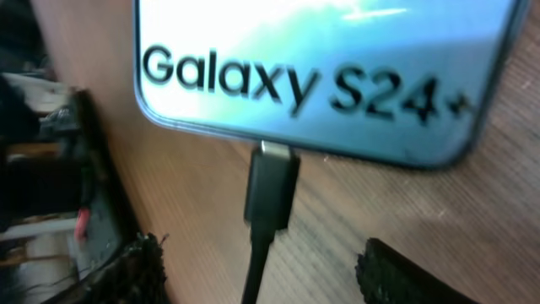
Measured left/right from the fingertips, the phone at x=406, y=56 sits 2.3 cm to the right.
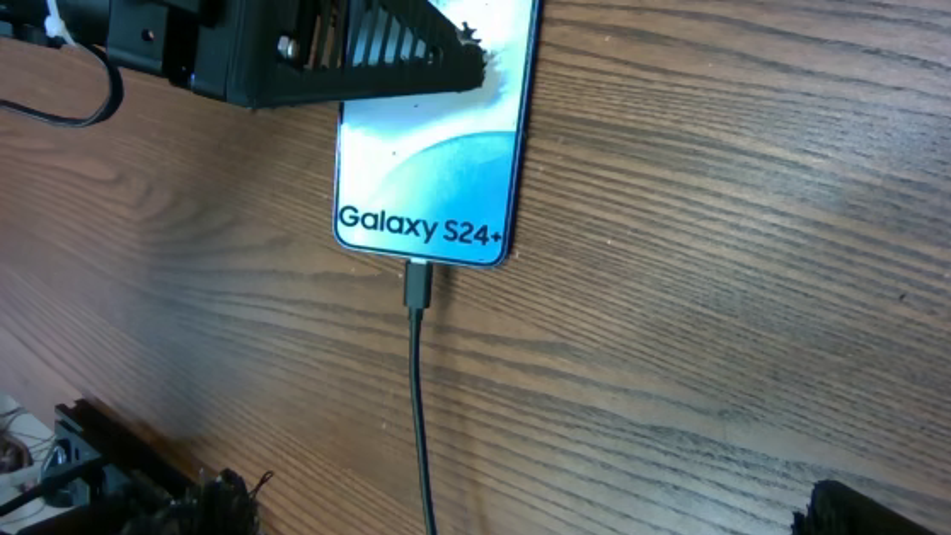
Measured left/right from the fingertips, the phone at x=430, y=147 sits 4.8 cm to the left.
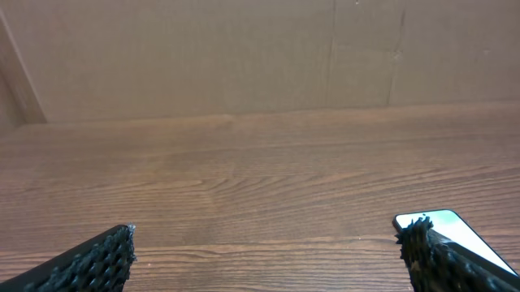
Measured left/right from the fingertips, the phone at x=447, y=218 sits 21.6 cm to the right.
